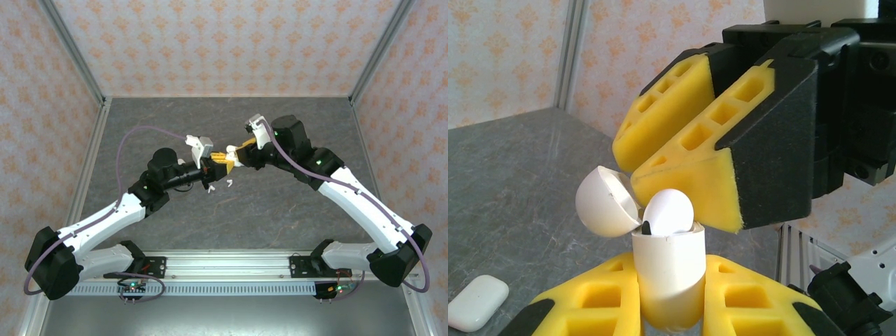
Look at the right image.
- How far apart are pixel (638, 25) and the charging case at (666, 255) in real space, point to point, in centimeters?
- I'd say 72.0 centimeters.
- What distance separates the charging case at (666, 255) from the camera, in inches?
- Somewhere near 2.8 inches.
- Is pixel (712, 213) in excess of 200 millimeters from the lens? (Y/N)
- N.
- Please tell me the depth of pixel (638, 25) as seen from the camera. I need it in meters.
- Around 0.680 meters.
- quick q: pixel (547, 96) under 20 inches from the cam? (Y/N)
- N.
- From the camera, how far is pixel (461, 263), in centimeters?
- Depth: 34.9 centimeters.
